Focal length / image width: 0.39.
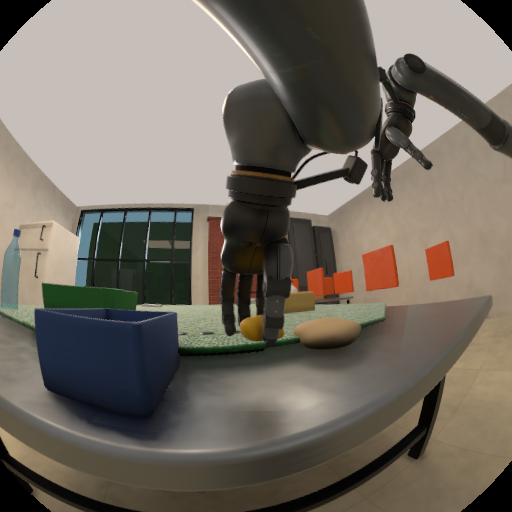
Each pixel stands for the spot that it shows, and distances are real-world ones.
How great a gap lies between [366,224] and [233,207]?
5.445 m

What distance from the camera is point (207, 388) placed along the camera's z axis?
19.3 cm

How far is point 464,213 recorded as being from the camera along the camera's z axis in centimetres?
203.0

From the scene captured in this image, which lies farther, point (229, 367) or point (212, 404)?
point (229, 367)

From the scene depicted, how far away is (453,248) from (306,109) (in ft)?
13.832

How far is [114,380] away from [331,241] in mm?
6437

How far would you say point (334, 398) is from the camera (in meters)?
0.149

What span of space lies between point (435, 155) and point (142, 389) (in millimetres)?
4846

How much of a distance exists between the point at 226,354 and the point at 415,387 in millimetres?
323

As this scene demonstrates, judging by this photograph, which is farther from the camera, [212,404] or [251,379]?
[251,379]

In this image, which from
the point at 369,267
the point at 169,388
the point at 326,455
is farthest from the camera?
the point at 369,267

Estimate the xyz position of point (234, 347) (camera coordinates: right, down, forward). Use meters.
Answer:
(-0.035, 0.148, 0.295)

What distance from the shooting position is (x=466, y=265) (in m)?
2.033

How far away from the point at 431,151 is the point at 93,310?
4.976 metres

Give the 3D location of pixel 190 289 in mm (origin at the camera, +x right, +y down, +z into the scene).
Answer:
(-1595, 816, 4586)

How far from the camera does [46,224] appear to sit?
167.4 cm

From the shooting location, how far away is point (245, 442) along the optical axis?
96 millimetres

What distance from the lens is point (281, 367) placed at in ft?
0.868

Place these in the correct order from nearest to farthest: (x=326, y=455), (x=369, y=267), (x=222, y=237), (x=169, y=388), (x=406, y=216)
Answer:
(x=326, y=455), (x=169, y=388), (x=369, y=267), (x=406, y=216), (x=222, y=237)

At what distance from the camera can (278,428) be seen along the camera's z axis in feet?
0.371

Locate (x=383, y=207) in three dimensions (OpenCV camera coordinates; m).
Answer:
(3.127, -1.189, 4.049)

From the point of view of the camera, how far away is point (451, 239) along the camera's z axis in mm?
2353
